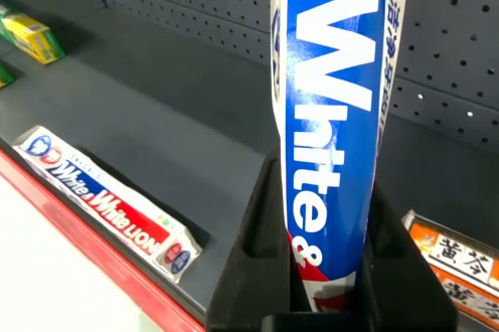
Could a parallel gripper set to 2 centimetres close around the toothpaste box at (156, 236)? No
